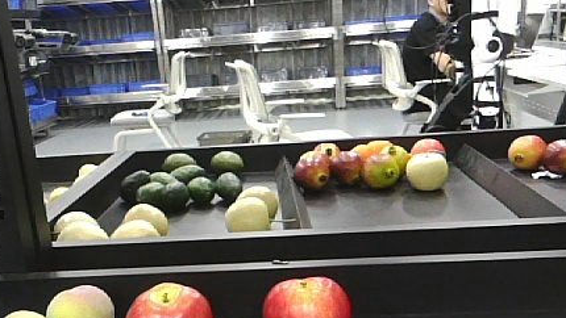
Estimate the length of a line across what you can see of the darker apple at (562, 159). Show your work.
Real size ≈ 7.4 cm
Opposite edges: (562, 139), (562, 175)
Size in the image = 175 - 139 = 36 px
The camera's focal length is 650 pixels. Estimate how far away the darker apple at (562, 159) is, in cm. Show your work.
Depth = focal length × real size / size in the image = 650 × 7.4 / 36 = 133.6 cm
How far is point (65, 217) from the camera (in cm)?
105.4
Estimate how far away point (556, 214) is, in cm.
101.7
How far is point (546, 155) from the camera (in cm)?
137.8
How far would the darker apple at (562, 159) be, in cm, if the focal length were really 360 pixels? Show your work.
Depth = focal length × real size / size in the image = 360 × 7.4 / 36 = 74.0 cm
